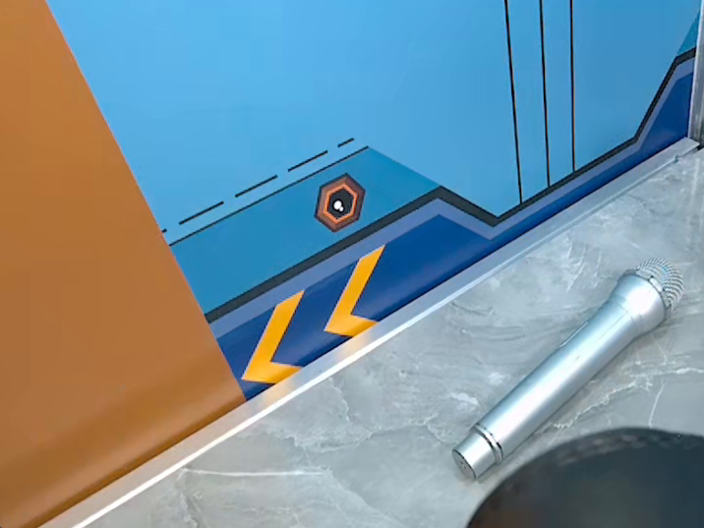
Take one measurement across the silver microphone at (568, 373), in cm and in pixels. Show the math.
True size ~ 22.8 cm
Edges: (468, 475), (672, 268)
Size in pixels = sqrt((672 - 468)**2 + (475 - 268)**2) = 291 px
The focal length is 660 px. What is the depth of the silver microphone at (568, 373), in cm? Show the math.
Depth = focal length * true size / size in pixels = 660 * 22.8 / 291 = 51.7 cm
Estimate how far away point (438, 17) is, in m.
0.52
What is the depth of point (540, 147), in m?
0.65
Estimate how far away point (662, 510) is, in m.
0.08
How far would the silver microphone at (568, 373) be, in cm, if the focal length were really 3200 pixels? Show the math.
Depth = focal length * true size / size in pixels = 3200 * 22.8 / 291 = 250.7 cm
